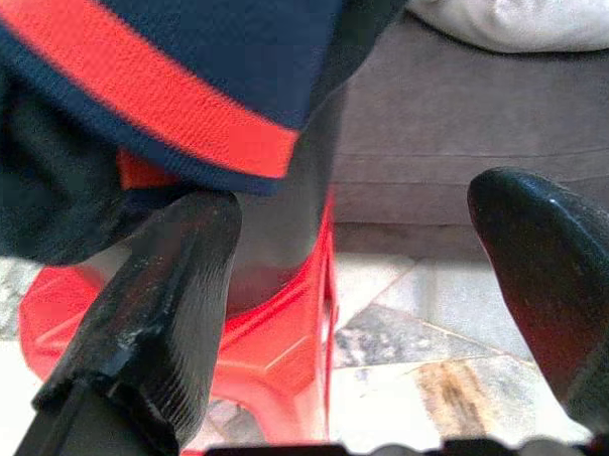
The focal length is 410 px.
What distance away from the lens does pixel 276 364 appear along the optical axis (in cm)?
33.4

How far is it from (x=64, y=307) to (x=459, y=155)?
1.627 ft

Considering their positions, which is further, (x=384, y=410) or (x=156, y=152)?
(x=384, y=410)

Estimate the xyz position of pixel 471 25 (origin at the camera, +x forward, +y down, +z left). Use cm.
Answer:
(55.3, -28.2, -23.3)

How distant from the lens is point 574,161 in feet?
1.78

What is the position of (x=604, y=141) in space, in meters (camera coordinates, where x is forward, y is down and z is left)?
(0.535, -0.117, -0.404)

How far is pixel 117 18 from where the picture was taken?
0.215 ft

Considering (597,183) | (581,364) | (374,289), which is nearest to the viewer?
(581,364)

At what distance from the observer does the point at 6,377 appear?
743mm

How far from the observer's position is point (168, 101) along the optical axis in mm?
75

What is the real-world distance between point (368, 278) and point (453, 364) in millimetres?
229

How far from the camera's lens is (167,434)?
0.07 metres

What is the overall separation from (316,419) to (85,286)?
264 mm

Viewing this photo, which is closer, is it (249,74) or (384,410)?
(249,74)

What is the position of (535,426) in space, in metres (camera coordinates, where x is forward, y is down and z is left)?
(0.680, 0.331, -0.387)

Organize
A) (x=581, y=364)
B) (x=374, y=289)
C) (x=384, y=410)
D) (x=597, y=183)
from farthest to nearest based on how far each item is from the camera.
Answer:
(x=374, y=289)
(x=384, y=410)
(x=597, y=183)
(x=581, y=364)

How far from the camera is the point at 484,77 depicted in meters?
0.56

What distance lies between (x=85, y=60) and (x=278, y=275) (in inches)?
11.13

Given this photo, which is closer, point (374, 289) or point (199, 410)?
point (199, 410)

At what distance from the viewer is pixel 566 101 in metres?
0.55

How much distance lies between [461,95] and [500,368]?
0.50 metres

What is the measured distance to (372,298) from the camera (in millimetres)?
831

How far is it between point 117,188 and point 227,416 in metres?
0.69
